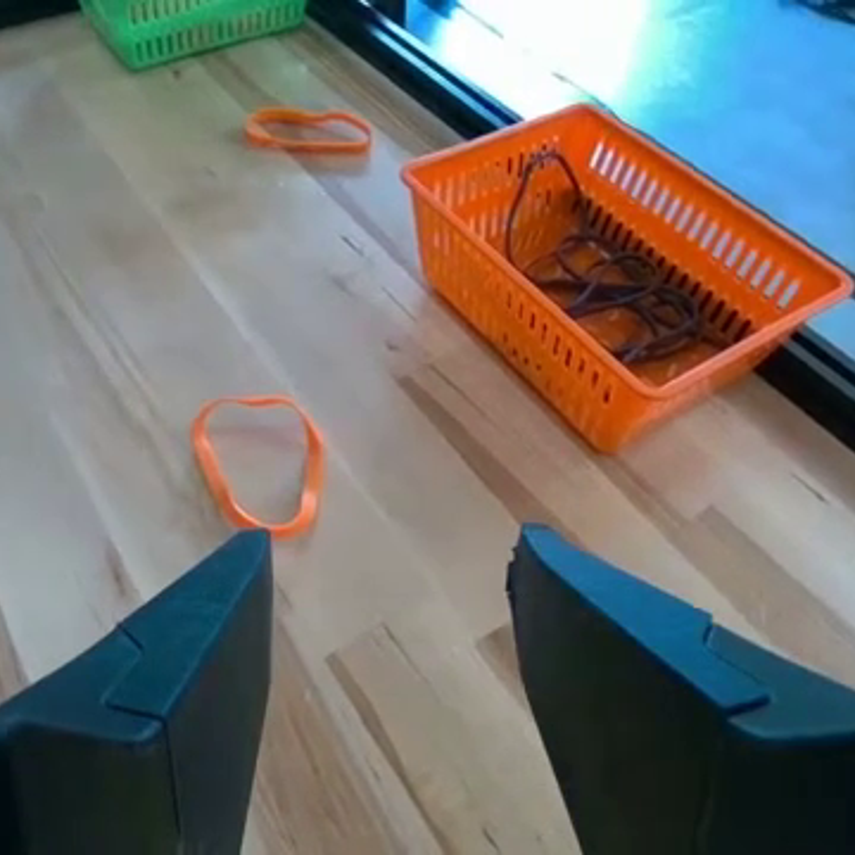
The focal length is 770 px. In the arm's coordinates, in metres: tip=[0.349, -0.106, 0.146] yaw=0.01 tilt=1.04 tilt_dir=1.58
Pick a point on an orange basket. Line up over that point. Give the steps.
Orange basket: at (623, 238)
Spot straight below the gripper: (364, 817)
Gap right in the picture ≈ 0.130 m
Gap up in the picture ≈ 0.250 m
Picture right, in the arm's axes = (cos(yaw), sin(yaw)) = (cos(0.01), sin(0.01)) = (1.000, 0.010)
Picture up, in the arm's axes = (-sin(yaw), cos(yaw)) = (-0.010, 1.000)
Move = gap right × picture right + gap up × picture up = 0.130 × (1.000, 0.010) + 0.250 × (-0.010, 1.000) = (0.128, 0.251) m
Goal = tip + move = (0.349, -0.106) + (0.128, 0.251) = (0.477, 0.145) m
Distance to move = √(0.128² + 0.251²) = 0.282 m
Lined up already (within 0.02 m)? 0.282 ≥ 0.02, so no
